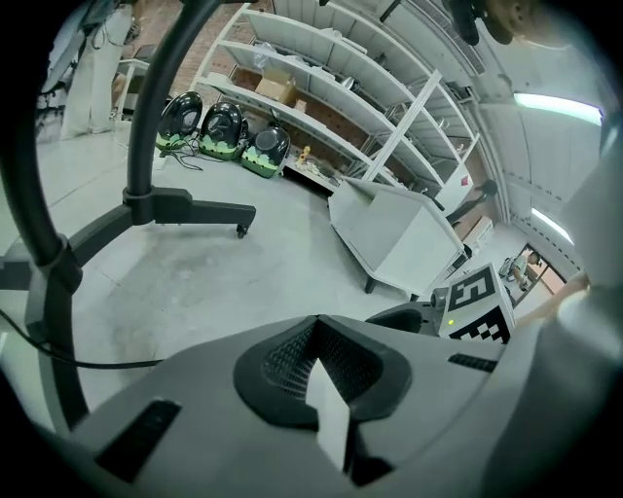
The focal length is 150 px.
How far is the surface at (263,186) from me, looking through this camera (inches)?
Maybe 37.1in.

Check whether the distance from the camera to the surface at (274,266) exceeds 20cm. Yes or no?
Yes

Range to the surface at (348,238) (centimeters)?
The depth is 80.8cm.

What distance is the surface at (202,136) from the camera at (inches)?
29.0in or so.

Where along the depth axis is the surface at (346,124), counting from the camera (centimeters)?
About 160.7cm.

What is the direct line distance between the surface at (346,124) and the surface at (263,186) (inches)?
61.8in

